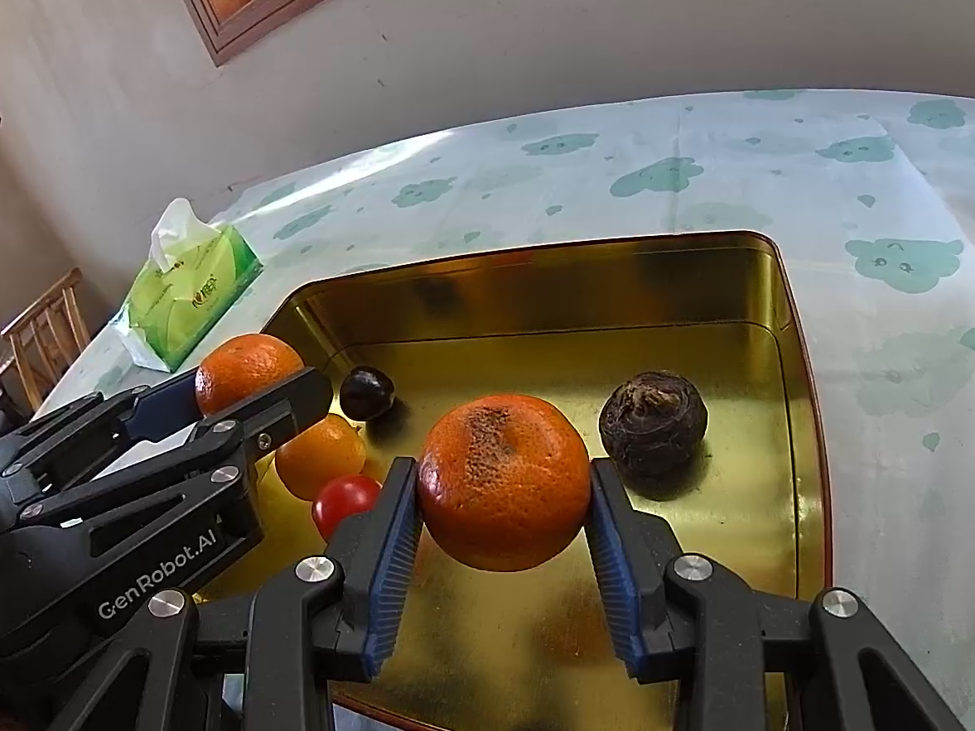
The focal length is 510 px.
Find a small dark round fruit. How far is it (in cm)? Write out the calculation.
Position in the image: (654, 420)
Opposite edges: (607, 450), (700, 397)
Apparent span = √((700 - 607)² + (450 - 397)²) = 107 px
Real span ≈ 3.6 cm
Depth = focal length × real span / apparent span = 510 × 3.6 / 107 = 17.2 cm
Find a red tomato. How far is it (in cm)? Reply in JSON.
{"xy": [350, 494], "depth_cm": 17.5}
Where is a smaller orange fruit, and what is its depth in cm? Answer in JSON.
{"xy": [332, 449], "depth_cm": 19.5}
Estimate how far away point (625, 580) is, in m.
0.08
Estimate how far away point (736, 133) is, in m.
0.34
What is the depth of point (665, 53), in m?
0.48
